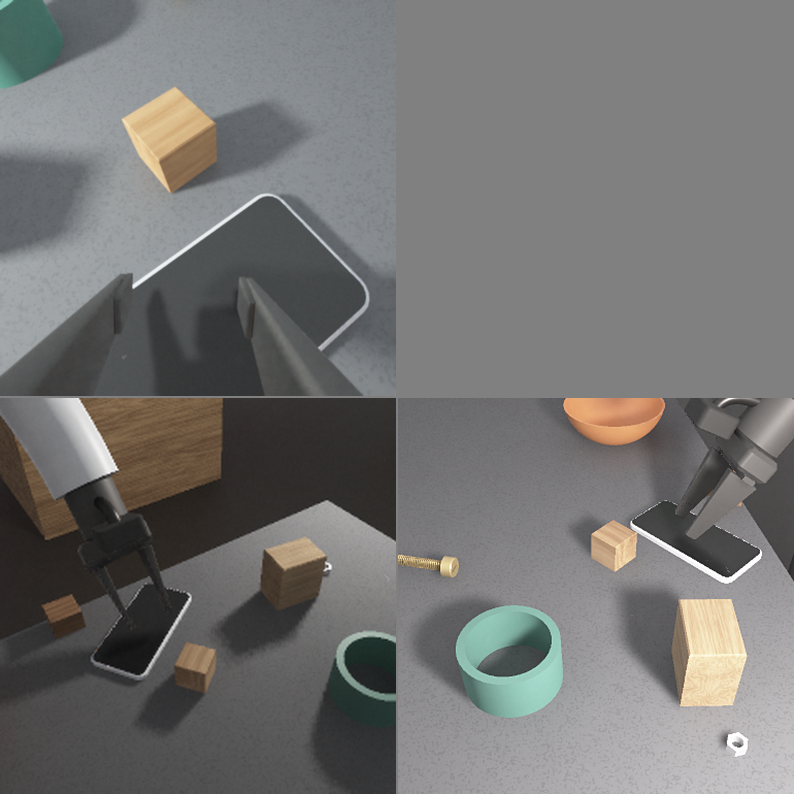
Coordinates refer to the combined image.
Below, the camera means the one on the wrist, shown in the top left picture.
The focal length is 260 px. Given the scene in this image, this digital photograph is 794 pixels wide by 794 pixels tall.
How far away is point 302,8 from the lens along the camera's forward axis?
0.229m

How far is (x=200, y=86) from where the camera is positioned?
19.8cm

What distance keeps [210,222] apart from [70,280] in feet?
0.271

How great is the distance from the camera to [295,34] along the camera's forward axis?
21.5 cm

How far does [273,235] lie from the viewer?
5.33 inches

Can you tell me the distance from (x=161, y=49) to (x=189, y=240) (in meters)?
0.168

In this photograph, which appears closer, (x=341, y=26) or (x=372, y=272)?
(x=372, y=272)

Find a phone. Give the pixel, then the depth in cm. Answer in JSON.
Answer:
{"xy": [201, 314], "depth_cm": 12.2}

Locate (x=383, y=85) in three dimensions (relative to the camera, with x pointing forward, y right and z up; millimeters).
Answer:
(184, 130, 79)

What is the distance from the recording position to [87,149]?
0.181 m

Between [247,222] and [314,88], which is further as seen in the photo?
[314,88]

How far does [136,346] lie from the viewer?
0.119 metres

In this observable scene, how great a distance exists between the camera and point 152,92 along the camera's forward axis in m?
0.199

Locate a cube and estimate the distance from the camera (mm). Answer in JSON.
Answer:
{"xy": [173, 138], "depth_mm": 133}

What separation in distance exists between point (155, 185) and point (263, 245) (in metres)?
0.074

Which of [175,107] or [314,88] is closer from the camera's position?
[175,107]

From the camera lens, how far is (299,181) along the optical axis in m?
0.157

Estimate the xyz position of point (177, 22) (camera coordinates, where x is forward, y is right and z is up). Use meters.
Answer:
(0.235, -0.018, 0.157)

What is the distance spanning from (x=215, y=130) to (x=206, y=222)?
0.051 metres
